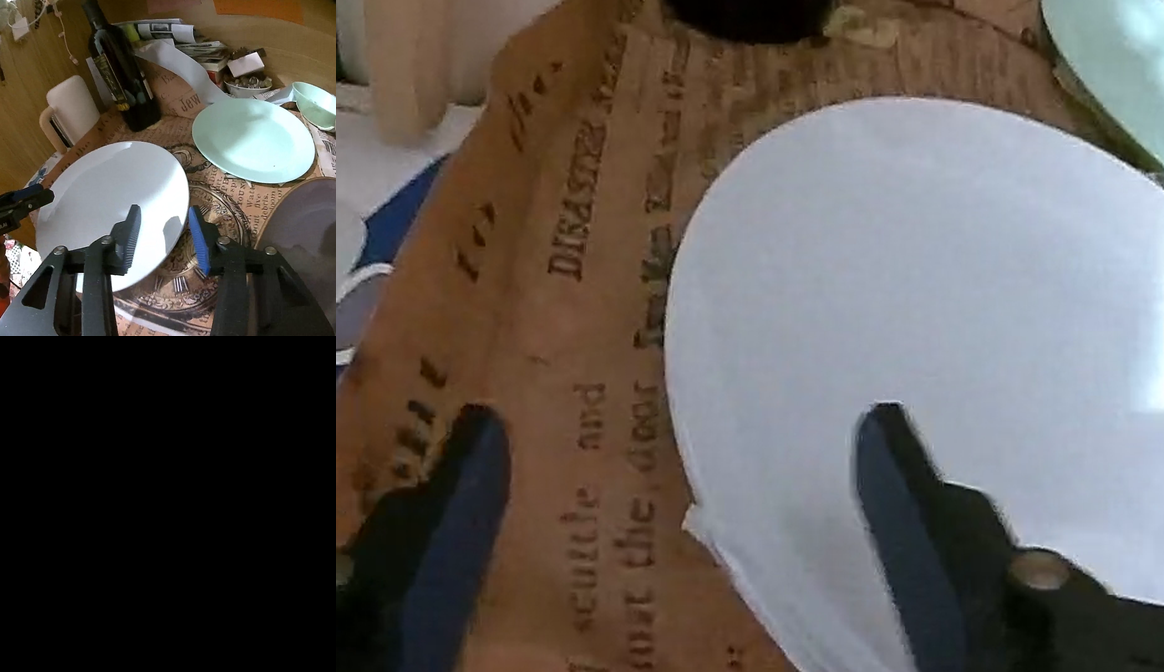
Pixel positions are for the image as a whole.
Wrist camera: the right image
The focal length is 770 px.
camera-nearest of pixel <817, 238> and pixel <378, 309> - Pixel <378, 309>.
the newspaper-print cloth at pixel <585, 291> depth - 0.188 m.
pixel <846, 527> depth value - 0.151 m.
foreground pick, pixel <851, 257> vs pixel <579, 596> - Pixel <579, 596>.
